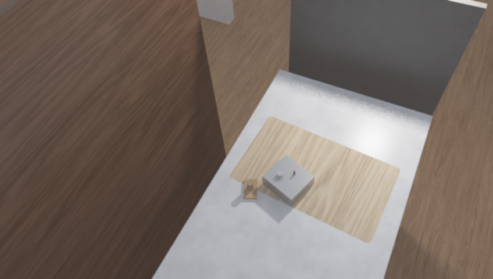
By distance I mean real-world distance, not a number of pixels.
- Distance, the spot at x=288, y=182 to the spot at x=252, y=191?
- ~0.105 metres
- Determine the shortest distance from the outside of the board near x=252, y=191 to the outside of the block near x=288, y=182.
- ~0.015 metres
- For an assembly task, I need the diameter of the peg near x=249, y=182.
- ~0.019 metres
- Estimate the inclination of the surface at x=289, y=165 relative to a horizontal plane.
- ~0°
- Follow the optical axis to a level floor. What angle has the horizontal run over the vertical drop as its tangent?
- ~35°
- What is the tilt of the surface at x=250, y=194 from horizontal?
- ~1°
